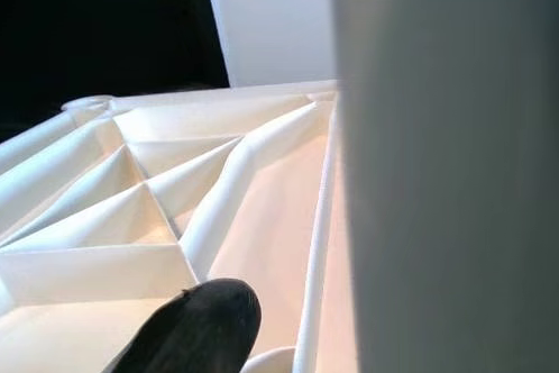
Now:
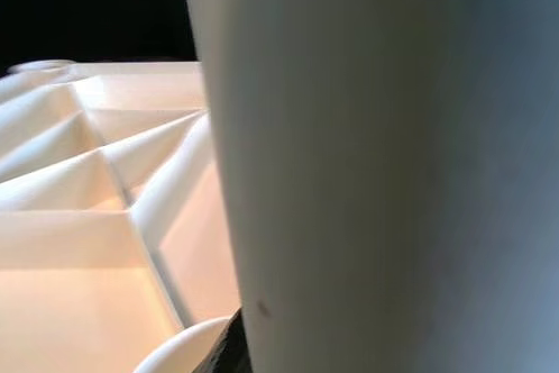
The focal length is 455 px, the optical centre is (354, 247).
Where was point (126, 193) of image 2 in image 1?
[171, 224]
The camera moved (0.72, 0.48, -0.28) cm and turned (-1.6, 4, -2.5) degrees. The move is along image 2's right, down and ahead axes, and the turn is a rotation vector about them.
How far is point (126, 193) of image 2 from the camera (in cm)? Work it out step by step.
In image 1: (171, 224)
Lens distortion: small
Corrected for the turn = (171, 224) rotated by (1.6, -4, 2.5) degrees = (134, 201)
Shift in x = 134 - 126 = 8 px, too small to triangulate
Depth by eye ≈ 22.6 cm
